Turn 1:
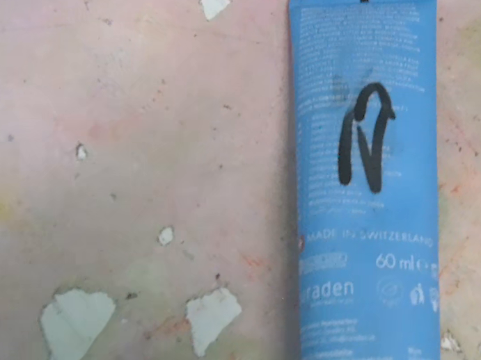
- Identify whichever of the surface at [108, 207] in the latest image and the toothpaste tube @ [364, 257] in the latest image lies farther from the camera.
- the surface at [108, 207] in the latest image
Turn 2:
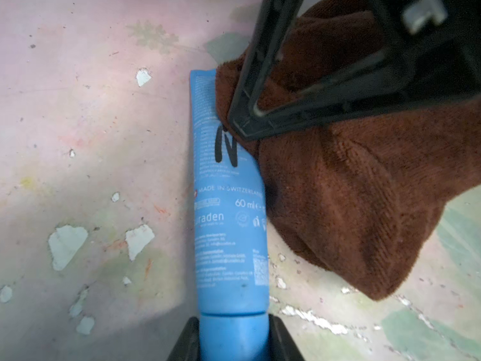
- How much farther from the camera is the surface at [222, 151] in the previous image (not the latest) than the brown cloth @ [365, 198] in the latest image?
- 6.1 cm
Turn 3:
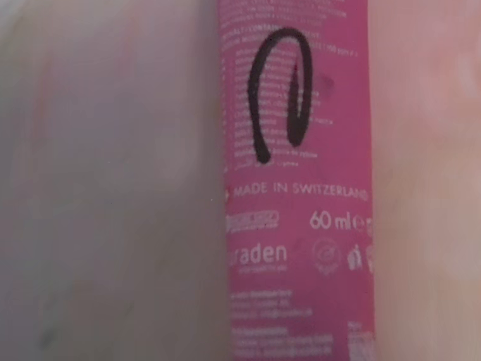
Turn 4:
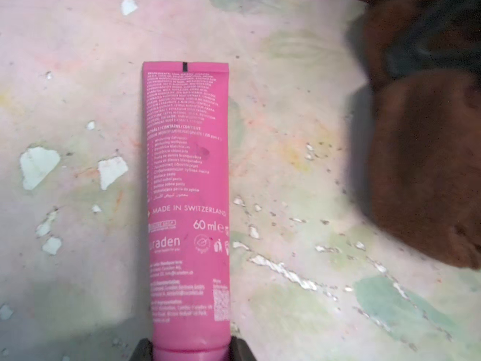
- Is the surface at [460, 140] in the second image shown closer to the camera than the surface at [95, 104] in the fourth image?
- yes
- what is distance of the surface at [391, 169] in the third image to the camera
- 11.2 cm
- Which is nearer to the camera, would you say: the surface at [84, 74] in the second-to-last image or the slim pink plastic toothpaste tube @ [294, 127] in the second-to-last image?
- the slim pink plastic toothpaste tube @ [294, 127] in the second-to-last image
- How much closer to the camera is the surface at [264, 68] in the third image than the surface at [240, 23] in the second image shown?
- 5.7 cm
